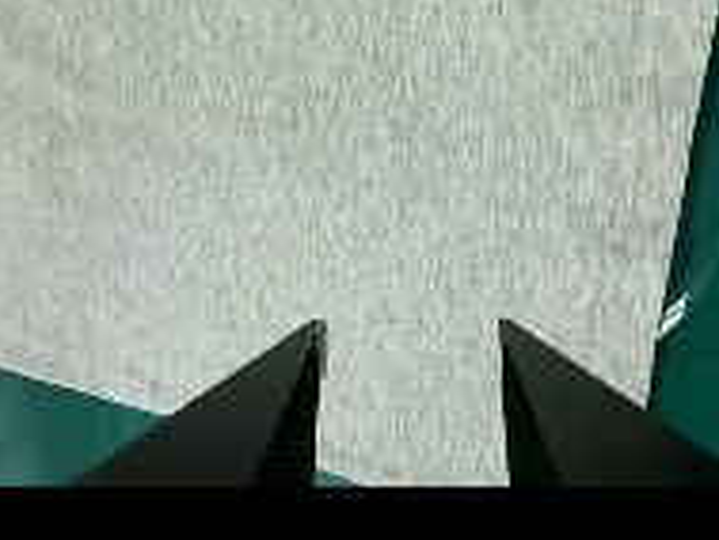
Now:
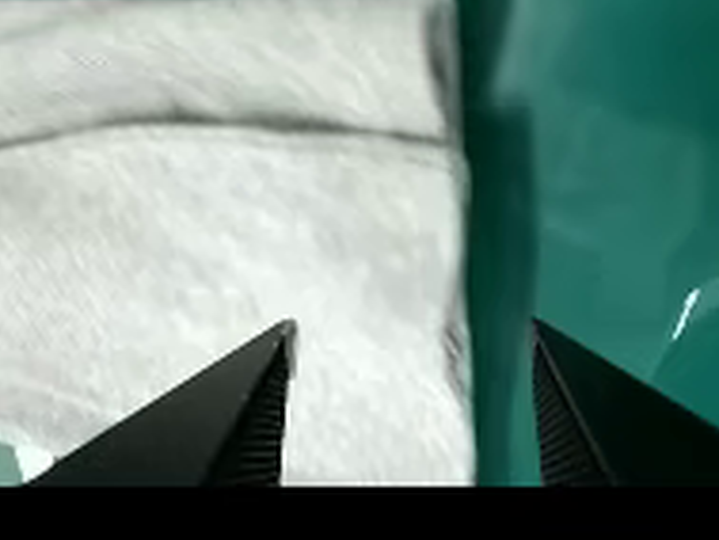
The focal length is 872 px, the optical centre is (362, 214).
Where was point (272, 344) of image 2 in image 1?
on the gripper
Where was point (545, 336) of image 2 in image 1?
on the gripper
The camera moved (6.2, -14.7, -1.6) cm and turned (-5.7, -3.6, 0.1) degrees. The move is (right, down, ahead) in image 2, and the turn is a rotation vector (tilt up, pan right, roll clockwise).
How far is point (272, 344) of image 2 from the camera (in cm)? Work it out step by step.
In image 1: it moves with the camera, so can't triangulate
Depth ≈ 15.4 cm
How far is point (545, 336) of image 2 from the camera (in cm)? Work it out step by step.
In image 1: it moves with the camera, so can't triangulate
Depth ≈ 15.4 cm
